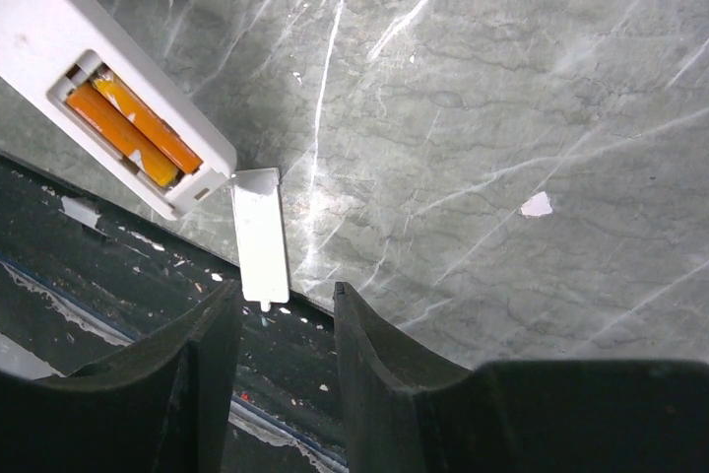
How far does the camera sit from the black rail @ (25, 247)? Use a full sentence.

The camera is separated from the black rail @ (25, 247) by 268 mm.

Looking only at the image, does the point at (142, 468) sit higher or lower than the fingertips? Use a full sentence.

In the image, the point at (142, 468) appears lower than the fingertips.

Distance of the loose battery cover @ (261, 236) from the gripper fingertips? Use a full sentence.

The loose battery cover @ (261, 236) is located 53 mm from the end effector's fingertips.

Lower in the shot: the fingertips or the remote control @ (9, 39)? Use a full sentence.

In the shot, the fingertips appear lower than the remote control @ (9, 39).

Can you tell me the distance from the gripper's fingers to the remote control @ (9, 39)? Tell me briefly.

The remote control @ (9, 39) lies roughly 115 mm from the fingertips.

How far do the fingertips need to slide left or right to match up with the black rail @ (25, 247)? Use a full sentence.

The lateral move that lines the hand up with the black rail @ (25, 247) is 170 mm left.

